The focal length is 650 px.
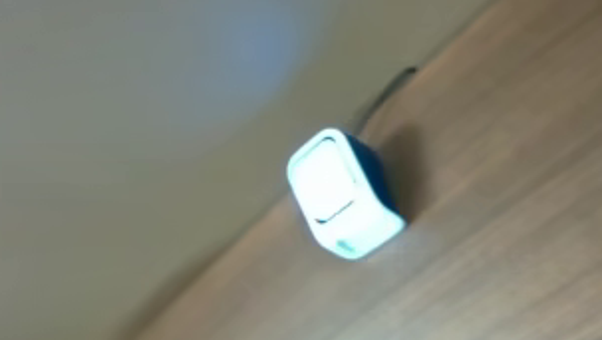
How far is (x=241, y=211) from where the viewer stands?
2.963ft

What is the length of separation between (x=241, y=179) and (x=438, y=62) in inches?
11.50

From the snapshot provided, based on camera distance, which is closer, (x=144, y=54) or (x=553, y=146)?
(x=553, y=146)

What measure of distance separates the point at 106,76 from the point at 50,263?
327 mm

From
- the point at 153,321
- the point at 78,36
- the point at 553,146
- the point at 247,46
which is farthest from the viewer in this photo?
the point at 153,321

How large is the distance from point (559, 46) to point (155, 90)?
0.420 m

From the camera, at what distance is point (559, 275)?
55.0 centimetres

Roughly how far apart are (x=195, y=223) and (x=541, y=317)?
0.502 m

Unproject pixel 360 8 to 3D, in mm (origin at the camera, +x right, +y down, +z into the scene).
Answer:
(65, -168, 690)

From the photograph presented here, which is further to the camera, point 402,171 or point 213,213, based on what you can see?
point 213,213

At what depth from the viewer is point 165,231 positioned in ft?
2.936

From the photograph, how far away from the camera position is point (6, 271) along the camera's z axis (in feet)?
2.895

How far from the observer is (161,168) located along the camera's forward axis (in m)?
0.804

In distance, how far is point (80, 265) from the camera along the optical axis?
90.7 centimetres

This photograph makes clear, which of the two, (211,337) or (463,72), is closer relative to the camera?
(463,72)

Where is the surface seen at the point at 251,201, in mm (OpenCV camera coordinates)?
(-64, 44, 889)

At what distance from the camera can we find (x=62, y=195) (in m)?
0.800

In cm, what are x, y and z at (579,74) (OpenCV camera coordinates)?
(26.9, -9.3, 60.4)

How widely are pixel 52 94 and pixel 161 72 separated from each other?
0.357 feet

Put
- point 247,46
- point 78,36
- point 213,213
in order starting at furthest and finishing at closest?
point 213,213
point 247,46
point 78,36

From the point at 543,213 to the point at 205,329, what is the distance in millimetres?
536

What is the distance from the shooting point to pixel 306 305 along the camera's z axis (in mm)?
787

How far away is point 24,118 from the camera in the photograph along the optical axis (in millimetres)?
703
